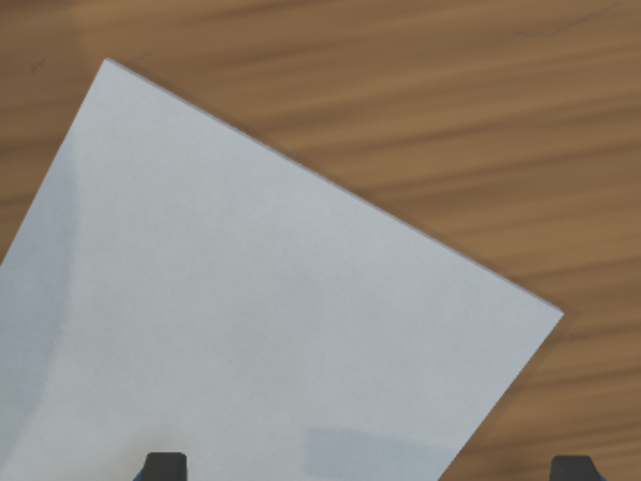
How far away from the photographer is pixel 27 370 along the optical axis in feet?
0.487

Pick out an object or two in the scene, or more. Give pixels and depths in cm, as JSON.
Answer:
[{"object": "tile", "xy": [221, 356], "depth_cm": 14.7}]

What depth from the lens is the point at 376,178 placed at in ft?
0.440

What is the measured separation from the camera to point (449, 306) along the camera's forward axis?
0.143 metres

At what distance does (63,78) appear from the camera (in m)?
0.126

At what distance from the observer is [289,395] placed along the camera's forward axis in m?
0.151

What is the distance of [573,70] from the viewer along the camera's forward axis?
0.126m

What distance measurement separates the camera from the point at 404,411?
0.153 m

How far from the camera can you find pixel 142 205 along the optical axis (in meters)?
0.134
